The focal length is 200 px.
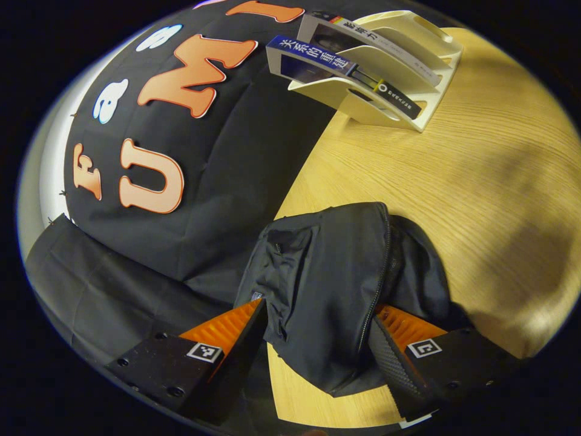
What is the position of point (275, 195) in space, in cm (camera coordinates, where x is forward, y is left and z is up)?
(75.4, 5.9, 9.9)

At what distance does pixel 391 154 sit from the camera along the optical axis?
268mm

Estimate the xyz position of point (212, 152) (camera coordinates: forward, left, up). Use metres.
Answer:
(0.596, 0.270, 0.254)

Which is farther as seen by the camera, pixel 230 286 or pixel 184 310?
pixel 230 286

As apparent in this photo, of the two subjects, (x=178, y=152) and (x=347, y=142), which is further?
(x=178, y=152)

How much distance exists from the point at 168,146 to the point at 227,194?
0.312 m

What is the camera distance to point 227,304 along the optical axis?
2.862ft

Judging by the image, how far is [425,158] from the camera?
0.199 m

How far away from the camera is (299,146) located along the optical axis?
0.658 metres

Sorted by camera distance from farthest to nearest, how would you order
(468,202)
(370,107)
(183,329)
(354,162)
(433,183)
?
1. (183,329)
2. (354,162)
3. (370,107)
4. (433,183)
5. (468,202)

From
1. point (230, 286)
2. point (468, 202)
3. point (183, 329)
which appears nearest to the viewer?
point (468, 202)

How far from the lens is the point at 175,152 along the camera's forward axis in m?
0.556

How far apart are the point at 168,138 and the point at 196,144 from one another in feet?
0.370

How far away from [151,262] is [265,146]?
0.841 metres

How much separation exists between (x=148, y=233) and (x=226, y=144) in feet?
1.859

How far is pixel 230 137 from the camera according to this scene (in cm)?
57.8

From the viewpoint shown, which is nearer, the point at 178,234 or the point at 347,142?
the point at 347,142

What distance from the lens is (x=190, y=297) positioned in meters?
0.793

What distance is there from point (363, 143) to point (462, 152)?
23.7cm

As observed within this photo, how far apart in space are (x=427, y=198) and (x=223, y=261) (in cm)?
89.4

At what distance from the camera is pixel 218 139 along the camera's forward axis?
0.571 meters

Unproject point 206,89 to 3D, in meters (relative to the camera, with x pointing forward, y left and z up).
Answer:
(0.447, 0.278, 0.465)

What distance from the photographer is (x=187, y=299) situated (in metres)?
0.772
